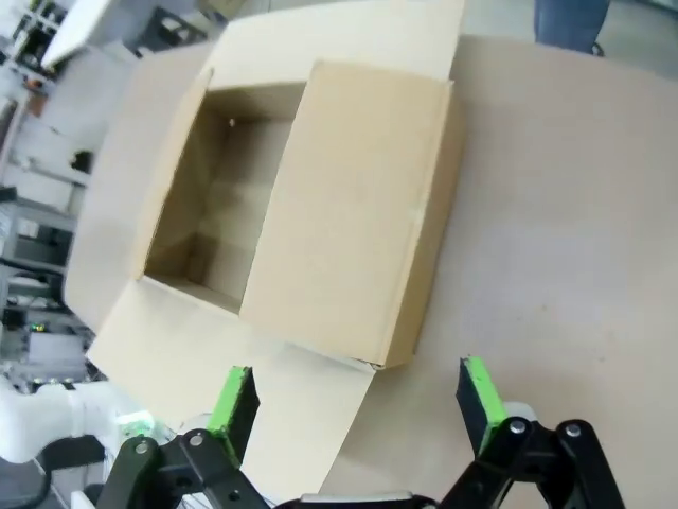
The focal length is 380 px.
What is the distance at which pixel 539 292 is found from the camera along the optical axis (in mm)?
337

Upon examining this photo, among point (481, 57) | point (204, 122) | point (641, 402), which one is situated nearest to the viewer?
point (641, 402)

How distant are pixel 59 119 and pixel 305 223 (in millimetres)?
3930

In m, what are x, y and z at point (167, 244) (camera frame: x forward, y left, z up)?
(0.491, 0.236, 0.024)

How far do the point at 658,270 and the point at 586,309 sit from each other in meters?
0.090

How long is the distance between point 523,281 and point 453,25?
26.2 centimetres

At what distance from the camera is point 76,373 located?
1.774 meters

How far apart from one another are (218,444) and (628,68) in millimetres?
510

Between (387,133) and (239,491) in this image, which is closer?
(239,491)

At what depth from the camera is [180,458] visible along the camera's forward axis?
0.092 m

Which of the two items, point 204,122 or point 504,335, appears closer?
point 504,335

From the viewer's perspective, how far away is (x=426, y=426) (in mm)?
363

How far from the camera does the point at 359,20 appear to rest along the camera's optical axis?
364 mm

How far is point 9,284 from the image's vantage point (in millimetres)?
1379

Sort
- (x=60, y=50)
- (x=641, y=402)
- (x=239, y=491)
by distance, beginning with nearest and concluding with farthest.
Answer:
(x=239, y=491), (x=641, y=402), (x=60, y=50)

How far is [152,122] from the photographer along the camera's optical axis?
64.2 cm

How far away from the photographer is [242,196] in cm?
50.5

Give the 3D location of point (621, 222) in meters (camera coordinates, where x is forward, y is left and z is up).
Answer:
(0.309, -0.280, 0.040)

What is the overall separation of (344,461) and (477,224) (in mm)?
295

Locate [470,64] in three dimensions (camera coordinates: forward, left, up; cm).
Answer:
(39.7, -15.6, 23.5)

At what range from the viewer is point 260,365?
32.9cm

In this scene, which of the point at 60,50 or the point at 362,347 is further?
the point at 60,50

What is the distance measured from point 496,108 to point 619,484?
0.422 meters
